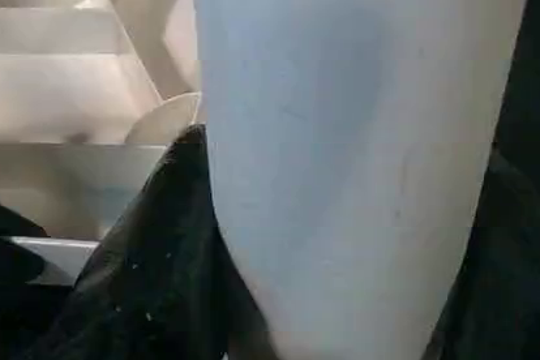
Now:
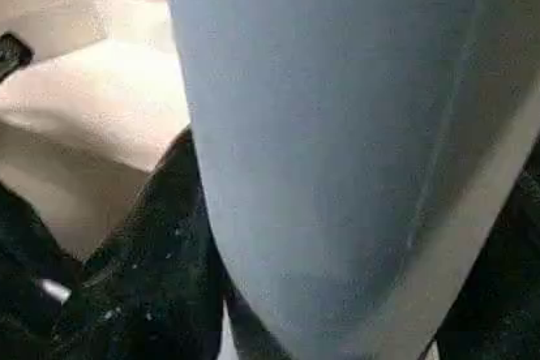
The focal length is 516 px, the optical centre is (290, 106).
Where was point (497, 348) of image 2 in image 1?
on the gripper
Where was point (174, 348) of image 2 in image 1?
on the gripper
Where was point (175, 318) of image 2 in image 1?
on the gripper
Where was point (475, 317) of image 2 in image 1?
on the gripper
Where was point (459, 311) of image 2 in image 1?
on the gripper
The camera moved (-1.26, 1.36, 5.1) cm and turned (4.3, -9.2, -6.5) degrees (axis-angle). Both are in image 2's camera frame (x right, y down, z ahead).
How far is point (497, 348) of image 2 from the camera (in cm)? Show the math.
Same point in image 1: it moves with the camera, so can't triangulate
Depth ≈ 7.3 cm
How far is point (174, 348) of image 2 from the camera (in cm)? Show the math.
Same point in image 1: it moves with the camera, so can't triangulate
Depth ≈ 6.5 cm
